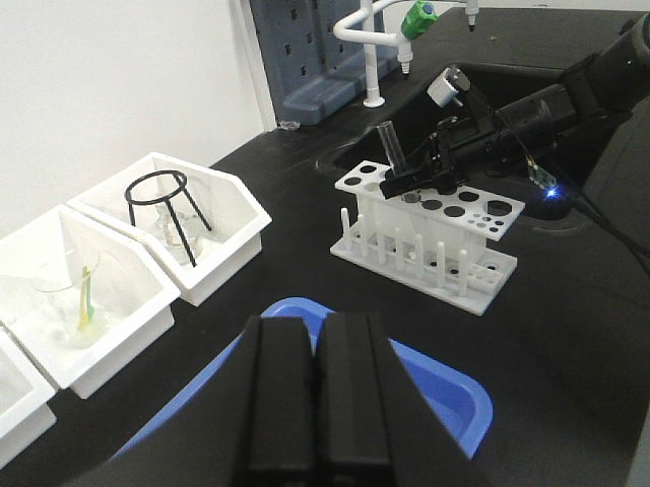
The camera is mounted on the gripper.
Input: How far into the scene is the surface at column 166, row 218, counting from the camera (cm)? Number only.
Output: 65.7
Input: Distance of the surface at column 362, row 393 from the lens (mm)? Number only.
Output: 93
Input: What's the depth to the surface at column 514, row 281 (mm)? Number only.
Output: 603
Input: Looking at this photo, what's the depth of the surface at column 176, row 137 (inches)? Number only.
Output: 34.5
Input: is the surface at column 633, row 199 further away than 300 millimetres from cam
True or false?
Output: True.
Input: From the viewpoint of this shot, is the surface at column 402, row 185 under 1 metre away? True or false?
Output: True.
